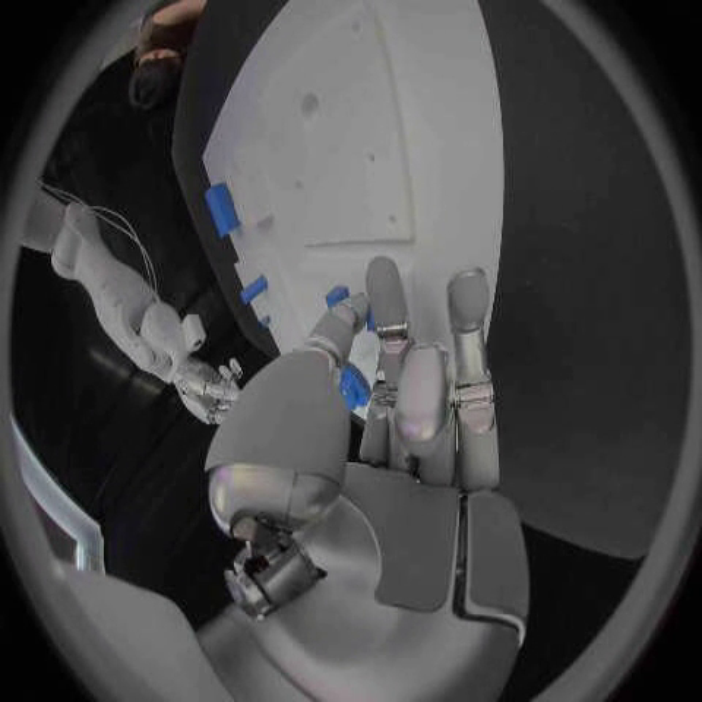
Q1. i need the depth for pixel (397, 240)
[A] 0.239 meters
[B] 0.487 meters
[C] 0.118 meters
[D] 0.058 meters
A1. C

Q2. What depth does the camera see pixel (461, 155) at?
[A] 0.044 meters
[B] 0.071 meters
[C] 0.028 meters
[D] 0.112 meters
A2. B

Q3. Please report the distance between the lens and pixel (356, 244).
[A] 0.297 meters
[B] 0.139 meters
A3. B

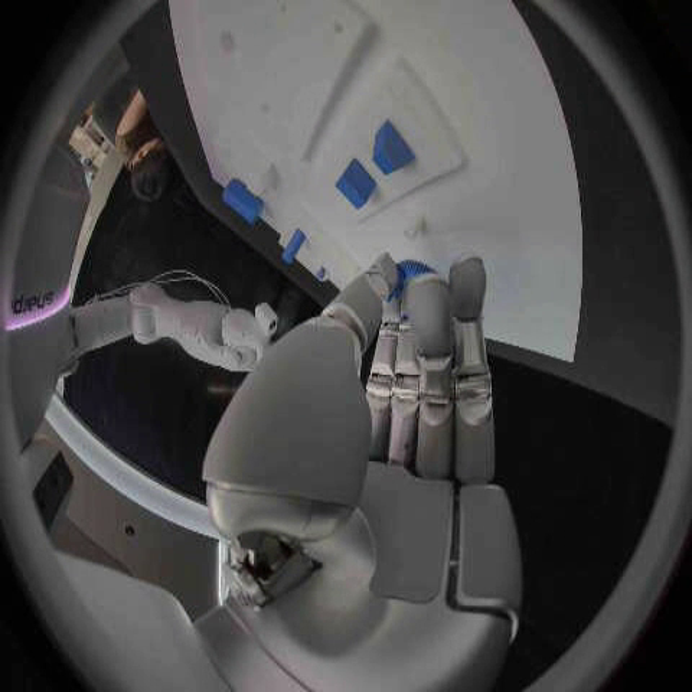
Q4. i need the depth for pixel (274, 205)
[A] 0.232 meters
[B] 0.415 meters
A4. A

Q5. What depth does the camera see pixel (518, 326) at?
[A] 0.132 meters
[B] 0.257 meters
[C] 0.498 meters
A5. A

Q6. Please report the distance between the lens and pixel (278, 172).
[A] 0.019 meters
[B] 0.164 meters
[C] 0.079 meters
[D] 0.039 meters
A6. B

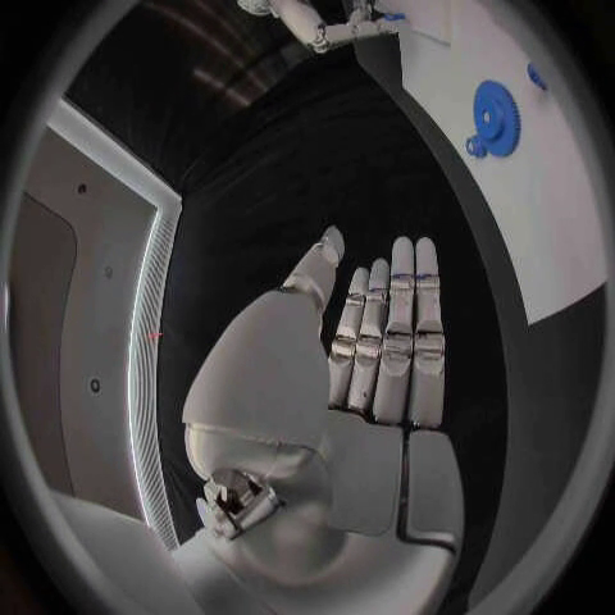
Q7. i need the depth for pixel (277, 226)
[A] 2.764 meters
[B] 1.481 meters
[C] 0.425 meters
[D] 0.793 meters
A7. D

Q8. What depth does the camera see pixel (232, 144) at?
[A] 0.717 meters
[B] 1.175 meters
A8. B

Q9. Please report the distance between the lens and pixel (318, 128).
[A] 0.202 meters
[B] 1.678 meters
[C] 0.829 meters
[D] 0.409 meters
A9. C

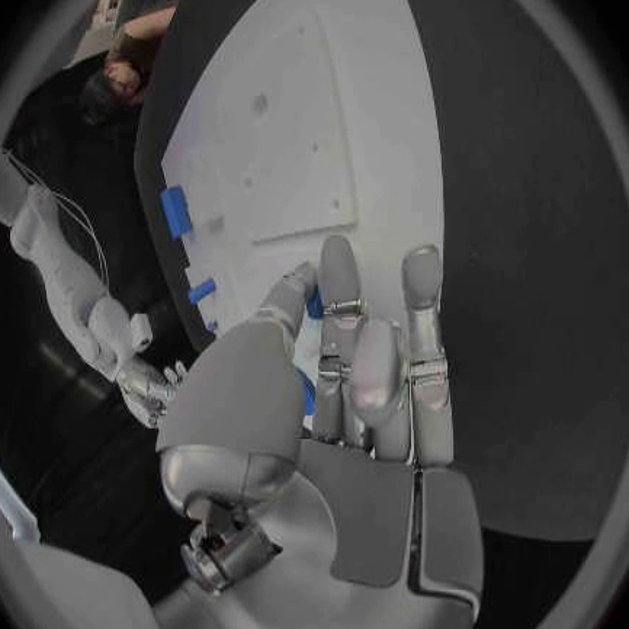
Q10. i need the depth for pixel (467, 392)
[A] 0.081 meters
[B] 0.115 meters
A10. B

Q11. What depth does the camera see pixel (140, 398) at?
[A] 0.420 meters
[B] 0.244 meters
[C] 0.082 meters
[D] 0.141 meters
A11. B

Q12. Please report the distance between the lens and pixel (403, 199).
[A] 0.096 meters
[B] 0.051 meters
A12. A

